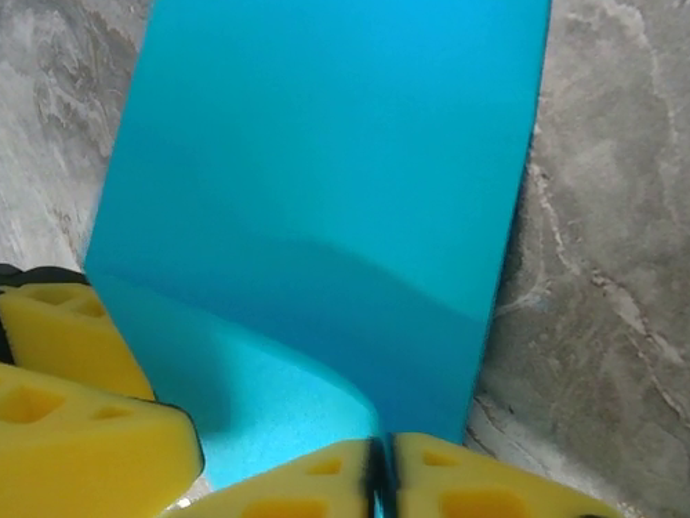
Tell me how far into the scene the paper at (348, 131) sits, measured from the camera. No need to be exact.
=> 105 millimetres
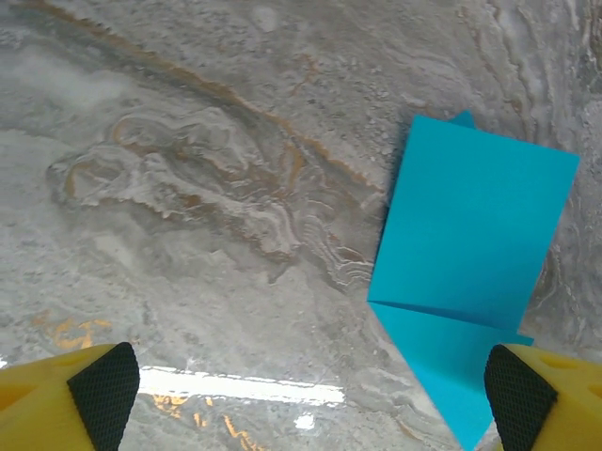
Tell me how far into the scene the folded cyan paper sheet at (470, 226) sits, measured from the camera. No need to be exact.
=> 189 millimetres
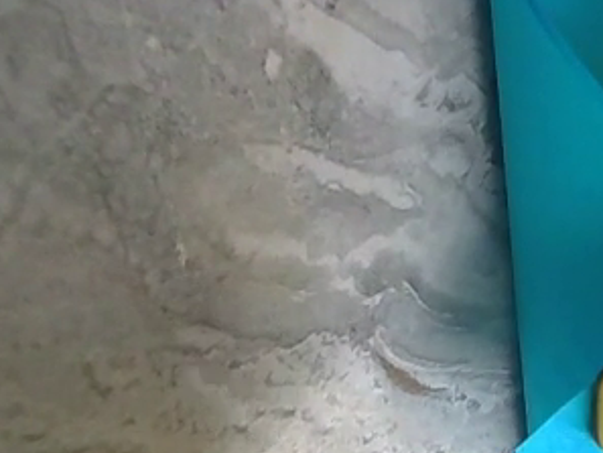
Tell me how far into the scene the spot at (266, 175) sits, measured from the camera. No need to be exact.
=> 89 millimetres
